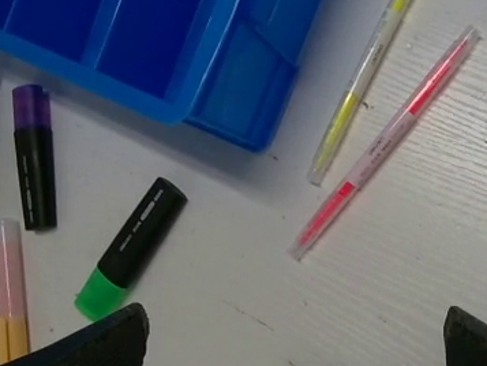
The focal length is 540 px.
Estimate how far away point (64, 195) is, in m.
0.385
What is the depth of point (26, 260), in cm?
39.9
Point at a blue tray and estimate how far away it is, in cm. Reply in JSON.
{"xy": [182, 21], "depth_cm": 33.1}
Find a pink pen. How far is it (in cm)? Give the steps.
Location: (445, 68)
Opposite edges: (293, 256), (477, 31)
Apparent span = √((477 - 293)² + (256 - 31)²) = 291 px
Actual span ≈ 15.3 cm
Distance from the camera = focal length · actual span / apparent span = 540 · 15.3 / 291 = 28.4 cm
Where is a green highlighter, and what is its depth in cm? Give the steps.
Location: (135, 243)
Opposite edges: (88, 317), (173, 185)
Apparent span = √((173 - 88)² + (317 - 185)²) = 157 px
Actual span ≈ 10.5 cm
Distance from the camera = focal length · actual span / apparent span = 540 · 10.5 / 157 = 36.1 cm
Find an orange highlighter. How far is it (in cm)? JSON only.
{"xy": [6, 242], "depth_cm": 39.4}
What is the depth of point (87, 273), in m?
0.373
